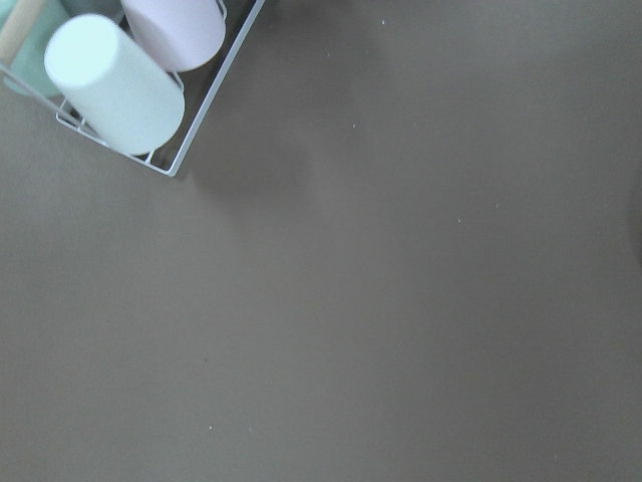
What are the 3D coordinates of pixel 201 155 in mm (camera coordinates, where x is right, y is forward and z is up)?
(-120, 464, 88)

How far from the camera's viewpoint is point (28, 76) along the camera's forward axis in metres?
0.36

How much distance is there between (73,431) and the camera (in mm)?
444

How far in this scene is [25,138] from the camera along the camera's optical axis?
47.3 cm

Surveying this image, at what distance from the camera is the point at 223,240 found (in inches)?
17.95

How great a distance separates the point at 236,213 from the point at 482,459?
0.33 meters

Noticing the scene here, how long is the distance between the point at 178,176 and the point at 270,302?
156 millimetres

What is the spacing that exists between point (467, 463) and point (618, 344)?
7.01 inches

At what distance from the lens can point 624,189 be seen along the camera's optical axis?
0.45 metres

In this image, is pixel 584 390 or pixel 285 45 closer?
pixel 584 390

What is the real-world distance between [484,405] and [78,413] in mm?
384

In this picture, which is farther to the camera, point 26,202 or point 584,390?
point 26,202

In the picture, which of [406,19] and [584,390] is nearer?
[584,390]

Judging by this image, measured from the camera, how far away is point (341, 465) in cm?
43.3

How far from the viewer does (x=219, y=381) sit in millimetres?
444

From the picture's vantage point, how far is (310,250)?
0.45 m

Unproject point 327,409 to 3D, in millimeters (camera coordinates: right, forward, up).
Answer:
(6, 438, -155)

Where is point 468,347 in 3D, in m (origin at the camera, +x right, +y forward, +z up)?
(0.138, 0.438, -0.098)

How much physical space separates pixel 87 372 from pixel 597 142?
1.772 feet

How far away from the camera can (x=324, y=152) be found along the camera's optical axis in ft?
1.51

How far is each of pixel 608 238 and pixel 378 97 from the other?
0.846ft
